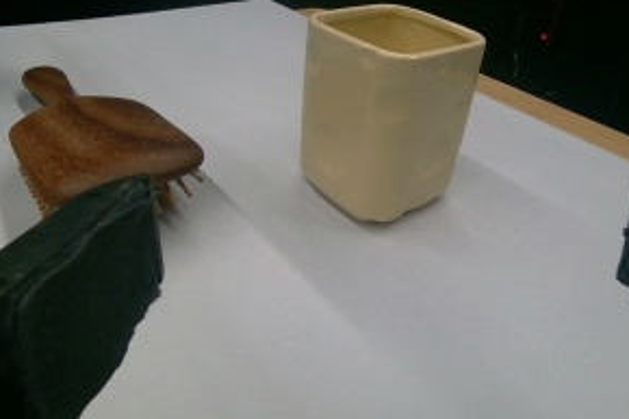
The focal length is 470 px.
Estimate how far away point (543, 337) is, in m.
0.225
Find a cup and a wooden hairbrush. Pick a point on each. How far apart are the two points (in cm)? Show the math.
Cup: pixel (391, 61), depth ≈ 22.4 cm
Wooden hairbrush: pixel (90, 142), depth ≈ 24.5 cm
Difference across the image ≈ 16.0 cm
Depth difference = 24.5 − 22.4 = 2.1 cm
Distance = √(difference across the image² + depth difference²) = √(16.0² + 2.1²) = 16.1 cm
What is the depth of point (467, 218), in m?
0.299
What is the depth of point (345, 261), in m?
0.257
